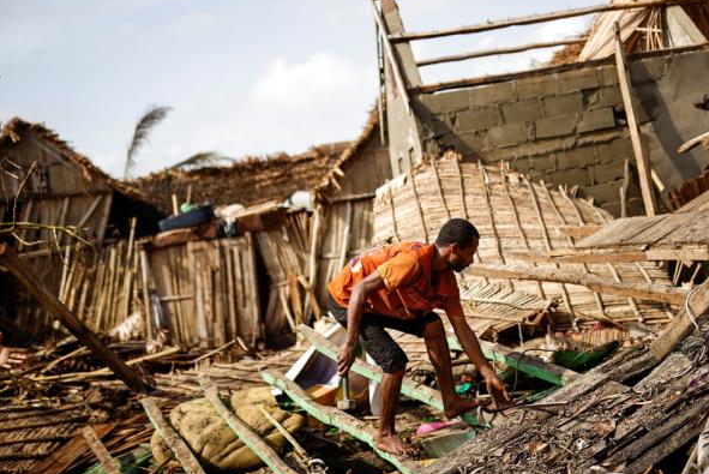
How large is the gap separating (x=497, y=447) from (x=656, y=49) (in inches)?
272

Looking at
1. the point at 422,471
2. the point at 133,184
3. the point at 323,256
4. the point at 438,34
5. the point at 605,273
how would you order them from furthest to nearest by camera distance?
the point at 133,184, the point at 323,256, the point at 438,34, the point at 605,273, the point at 422,471

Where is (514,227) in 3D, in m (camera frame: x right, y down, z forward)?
(1.90, -0.11, 7.63)

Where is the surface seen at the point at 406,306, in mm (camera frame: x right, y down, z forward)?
(338, 454, 4204)

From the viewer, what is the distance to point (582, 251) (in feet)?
17.1

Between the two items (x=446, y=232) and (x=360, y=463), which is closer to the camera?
(x=446, y=232)

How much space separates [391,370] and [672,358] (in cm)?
167

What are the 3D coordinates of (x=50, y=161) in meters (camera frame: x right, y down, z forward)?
(-5.72, -1.41, 12.84)

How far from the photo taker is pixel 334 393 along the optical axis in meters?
6.28

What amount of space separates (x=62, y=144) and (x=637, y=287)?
37.2 ft

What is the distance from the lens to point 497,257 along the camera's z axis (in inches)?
283

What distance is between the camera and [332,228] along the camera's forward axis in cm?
1126

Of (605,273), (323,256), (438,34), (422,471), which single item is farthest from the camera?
(323,256)

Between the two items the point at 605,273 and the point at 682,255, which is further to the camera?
the point at 605,273

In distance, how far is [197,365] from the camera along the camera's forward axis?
9.87 meters

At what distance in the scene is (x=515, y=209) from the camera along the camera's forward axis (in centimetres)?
784

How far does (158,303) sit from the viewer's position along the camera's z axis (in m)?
11.0

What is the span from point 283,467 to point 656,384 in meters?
2.77

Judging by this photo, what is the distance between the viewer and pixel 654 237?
4558mm

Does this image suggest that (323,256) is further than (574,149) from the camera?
Yes

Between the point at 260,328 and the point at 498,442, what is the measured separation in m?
7.79

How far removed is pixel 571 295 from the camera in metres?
6.47

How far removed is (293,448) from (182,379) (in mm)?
3552
